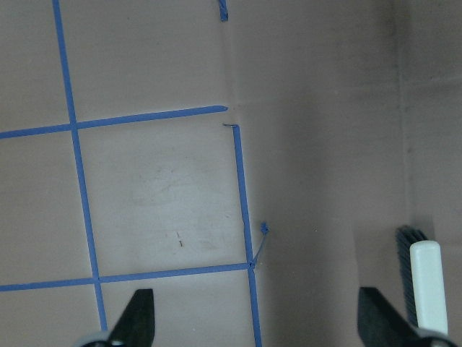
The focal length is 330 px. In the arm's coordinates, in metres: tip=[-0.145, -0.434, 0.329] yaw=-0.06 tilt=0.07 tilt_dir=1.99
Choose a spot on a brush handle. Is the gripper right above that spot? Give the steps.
Brush handle: pixel (426, 252)
Going straight down, the gripper lands at: (251, 202)
Error right in the picture ≈ 0.228 m
Error up in the picture ≈ -0.064 m
Picture right, in the arm's axes = (cos(yaw), sin(yaw)) = (cos(-0.06), sin(-0.06)) = (0.998, -0.060)
Picture up, in the arm's axes = (-sin(yaw), cos(yaw)) = (0.060, 0.998)
Move = error right · picture right + error up · picture up = 0.228 · (0.998, -0.060) + (-0.064) · (0.060, 0.998) = (0.224, -0.078) m
Goal = tip + move = (-0.145, -0.434) + (0.224, -0.078) = (0.079, -0.512) m
Length of the move = √(0.224² + (-0.078)²) = 0.237 m
Lined up (within 0.02 m)? 0.237 ≥ 0.02, so no
